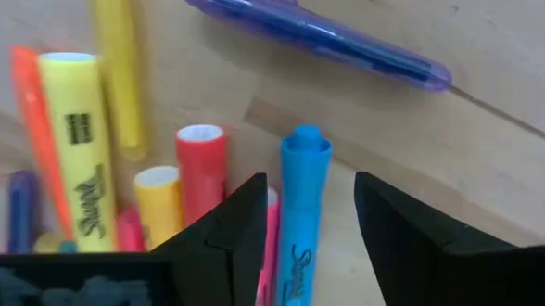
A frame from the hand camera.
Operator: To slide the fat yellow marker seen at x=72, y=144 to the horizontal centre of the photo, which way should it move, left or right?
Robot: right
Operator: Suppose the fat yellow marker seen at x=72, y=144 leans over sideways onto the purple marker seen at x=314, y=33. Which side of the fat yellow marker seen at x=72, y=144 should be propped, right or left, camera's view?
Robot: right
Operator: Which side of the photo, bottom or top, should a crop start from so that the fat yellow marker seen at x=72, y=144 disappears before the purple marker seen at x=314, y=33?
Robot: bottom
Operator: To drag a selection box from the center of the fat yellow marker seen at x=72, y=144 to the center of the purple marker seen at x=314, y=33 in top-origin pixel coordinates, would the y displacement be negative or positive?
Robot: negative
